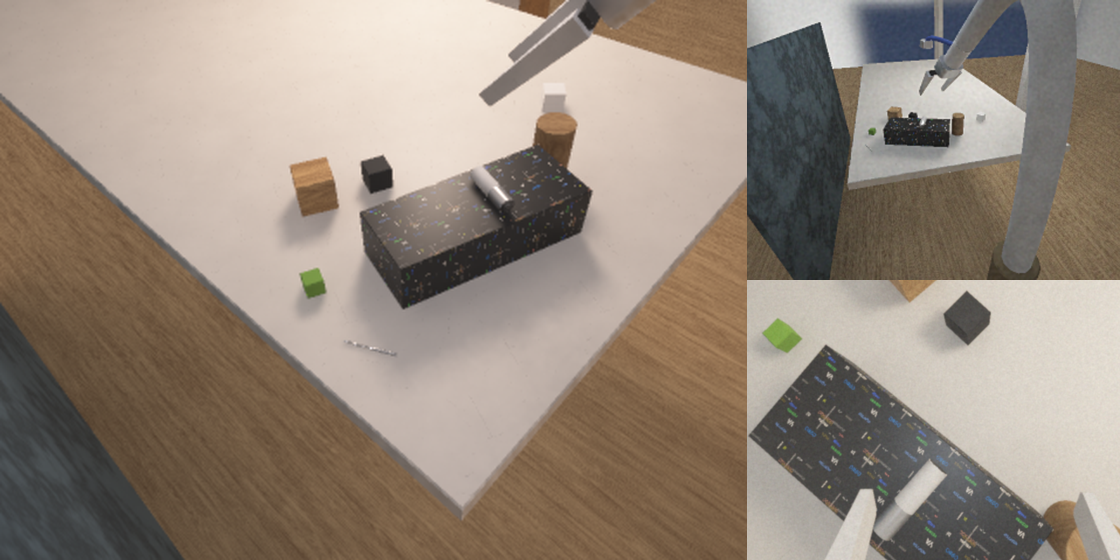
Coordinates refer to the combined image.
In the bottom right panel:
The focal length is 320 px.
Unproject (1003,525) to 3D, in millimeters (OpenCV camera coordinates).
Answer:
(54, 81, 246)

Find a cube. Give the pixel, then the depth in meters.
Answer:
(967, 318), 0.296 meters

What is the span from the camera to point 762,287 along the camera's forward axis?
1.188 feet

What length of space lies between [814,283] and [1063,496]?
34.8 cm

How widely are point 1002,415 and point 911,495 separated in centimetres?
13.2

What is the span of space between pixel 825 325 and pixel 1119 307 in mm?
314

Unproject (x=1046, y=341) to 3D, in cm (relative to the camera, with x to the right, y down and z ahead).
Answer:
(11.8, -8.2, 31.7)

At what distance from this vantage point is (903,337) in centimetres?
33.7

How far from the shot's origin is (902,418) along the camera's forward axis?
0.262 metres

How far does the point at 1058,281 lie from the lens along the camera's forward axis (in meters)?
0.320

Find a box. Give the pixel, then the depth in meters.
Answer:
[882, 455], 0.262 meters

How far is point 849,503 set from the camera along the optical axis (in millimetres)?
263

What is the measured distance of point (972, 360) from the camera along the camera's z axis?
0.326m

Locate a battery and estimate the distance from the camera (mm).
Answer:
(908, 500), 239 mm

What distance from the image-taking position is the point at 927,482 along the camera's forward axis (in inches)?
9.37

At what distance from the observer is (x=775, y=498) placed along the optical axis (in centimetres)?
34.1
